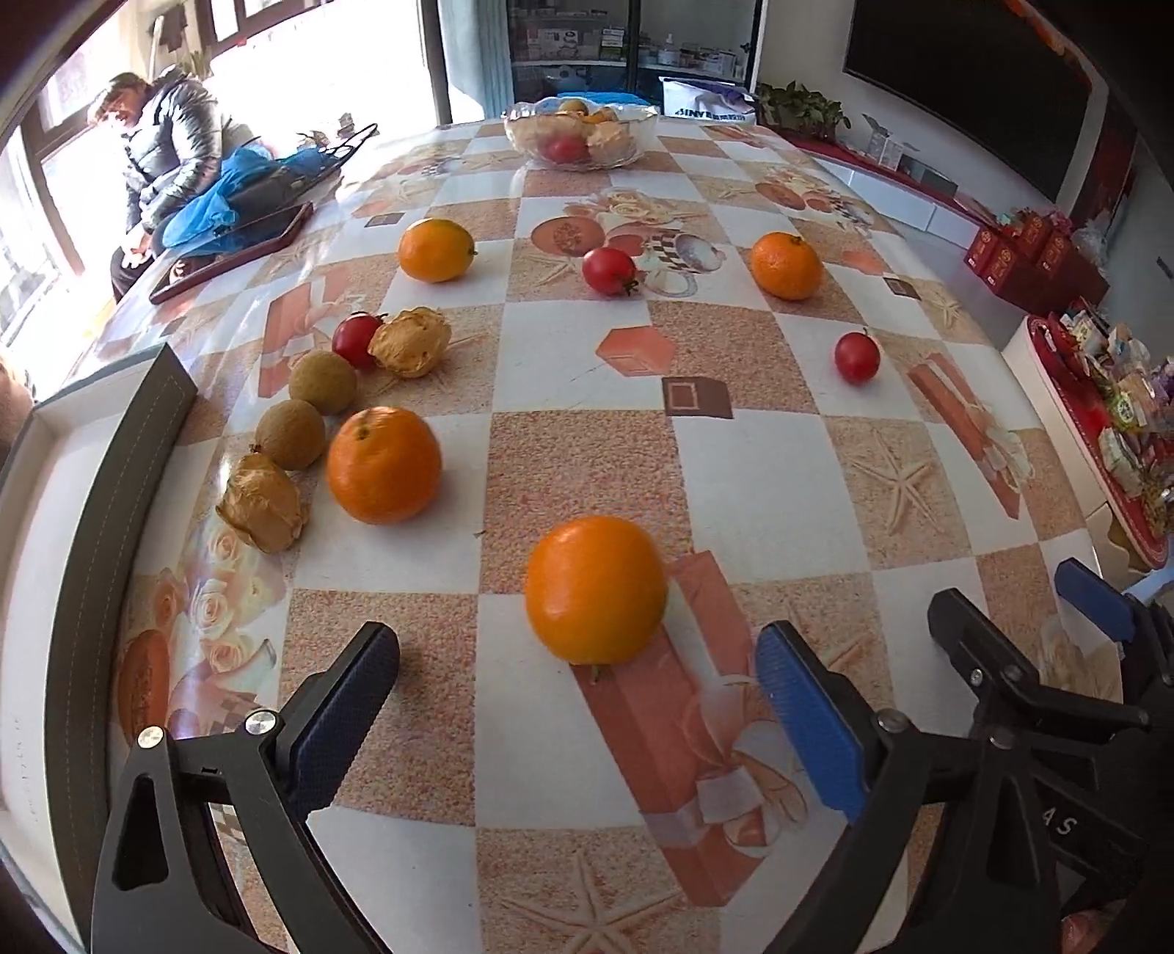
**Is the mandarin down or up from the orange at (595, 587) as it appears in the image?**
up

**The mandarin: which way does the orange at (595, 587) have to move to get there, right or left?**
right

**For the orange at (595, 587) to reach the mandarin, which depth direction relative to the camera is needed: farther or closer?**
farther

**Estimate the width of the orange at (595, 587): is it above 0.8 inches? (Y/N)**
Y

